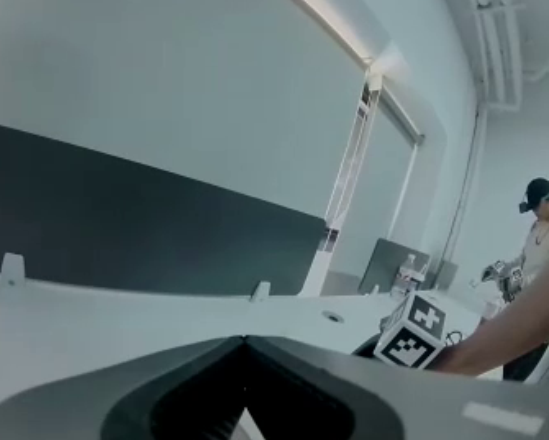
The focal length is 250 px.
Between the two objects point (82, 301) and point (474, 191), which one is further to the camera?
point (474, 191)

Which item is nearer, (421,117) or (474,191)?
(421,117)

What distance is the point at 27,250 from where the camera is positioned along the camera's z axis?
286 mm

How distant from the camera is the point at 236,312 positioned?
0.53 meters

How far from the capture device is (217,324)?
1.476ft

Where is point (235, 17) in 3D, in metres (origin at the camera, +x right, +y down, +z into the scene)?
(-0.098, -0.573, 0.575)

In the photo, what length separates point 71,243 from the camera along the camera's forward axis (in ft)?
1.09

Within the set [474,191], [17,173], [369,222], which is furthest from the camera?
[474,191]

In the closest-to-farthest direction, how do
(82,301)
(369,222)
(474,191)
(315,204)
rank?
(82,301) < (315,204) < (369,222) < (474,191)

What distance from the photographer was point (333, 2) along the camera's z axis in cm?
72.3

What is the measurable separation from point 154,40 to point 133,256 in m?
0.50

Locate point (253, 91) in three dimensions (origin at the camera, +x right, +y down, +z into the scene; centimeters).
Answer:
(-5.7, -37.9, 67.6)

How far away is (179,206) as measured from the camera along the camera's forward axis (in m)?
0.43

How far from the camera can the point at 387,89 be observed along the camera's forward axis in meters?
1.19

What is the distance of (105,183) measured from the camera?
34.4 centimetres

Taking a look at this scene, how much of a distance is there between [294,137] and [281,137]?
59 mm

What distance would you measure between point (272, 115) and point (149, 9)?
1.490 feet

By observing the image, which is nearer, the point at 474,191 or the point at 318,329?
the point at 318,329

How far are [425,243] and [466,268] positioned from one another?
3.569 feet

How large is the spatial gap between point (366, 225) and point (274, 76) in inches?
37.01

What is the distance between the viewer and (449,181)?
5.774ft

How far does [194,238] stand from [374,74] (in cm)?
120.8

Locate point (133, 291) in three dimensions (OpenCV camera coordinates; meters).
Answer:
(-0.272, 0.141, 0.425)
